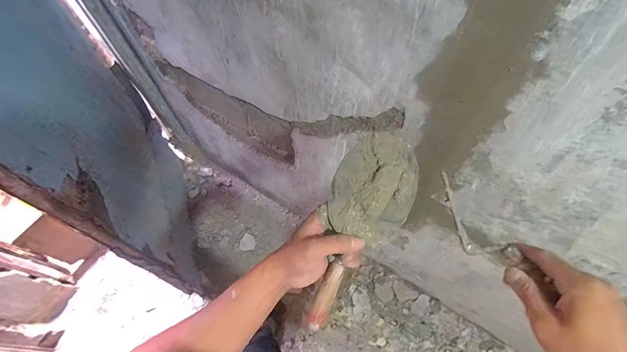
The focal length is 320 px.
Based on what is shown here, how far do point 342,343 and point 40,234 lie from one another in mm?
1288

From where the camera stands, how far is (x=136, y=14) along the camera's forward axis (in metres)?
0.927

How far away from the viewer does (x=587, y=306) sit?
28.5 cm

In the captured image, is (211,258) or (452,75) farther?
(211,258)

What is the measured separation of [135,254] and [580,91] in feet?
3.134

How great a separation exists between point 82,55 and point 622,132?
4.248 feet

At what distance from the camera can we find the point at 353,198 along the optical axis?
424mm

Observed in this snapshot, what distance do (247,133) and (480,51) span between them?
33.80 inches

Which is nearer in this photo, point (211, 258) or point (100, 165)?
point (100, 165)

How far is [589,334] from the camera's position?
11.02 inches

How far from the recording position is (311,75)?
69.5 cm

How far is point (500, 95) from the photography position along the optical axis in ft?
1.542

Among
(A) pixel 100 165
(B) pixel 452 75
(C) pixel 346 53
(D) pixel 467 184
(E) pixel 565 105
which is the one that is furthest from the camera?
(A) pixel 100 165

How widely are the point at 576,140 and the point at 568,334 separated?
0.296m

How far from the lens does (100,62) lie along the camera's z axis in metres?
1.070

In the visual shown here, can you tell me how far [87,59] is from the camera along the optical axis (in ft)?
3.322

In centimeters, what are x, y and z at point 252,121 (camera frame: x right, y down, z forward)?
(-20.3, -18.1, 105.8)

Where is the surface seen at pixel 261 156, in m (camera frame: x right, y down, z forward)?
(-0.200, -0.075, 1.245)

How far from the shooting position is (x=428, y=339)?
1.289 meters

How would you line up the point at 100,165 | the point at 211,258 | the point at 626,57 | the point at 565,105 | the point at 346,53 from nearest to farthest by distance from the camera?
1. the point at 626,57
2. the point at 565,105
3. the point at 346,53
4. the point at 100,165
5. the point at 211,258

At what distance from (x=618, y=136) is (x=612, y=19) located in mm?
164

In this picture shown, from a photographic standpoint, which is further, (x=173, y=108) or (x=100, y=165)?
(x=173, y=108)

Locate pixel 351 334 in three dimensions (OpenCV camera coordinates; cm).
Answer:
(15.5, 65.3, 132.4)
